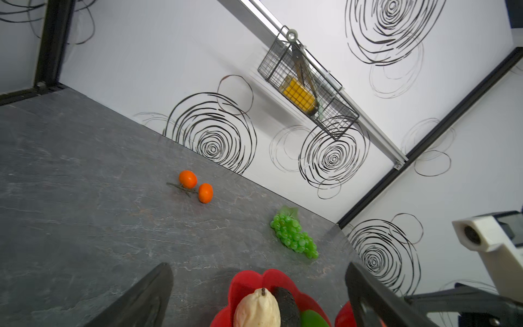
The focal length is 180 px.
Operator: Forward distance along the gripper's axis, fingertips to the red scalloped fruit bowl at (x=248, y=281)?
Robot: Estimated 126 millimetres.
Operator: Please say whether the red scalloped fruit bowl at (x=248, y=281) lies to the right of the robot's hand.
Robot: No
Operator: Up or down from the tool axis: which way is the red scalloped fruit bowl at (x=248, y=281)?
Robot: Shift down.
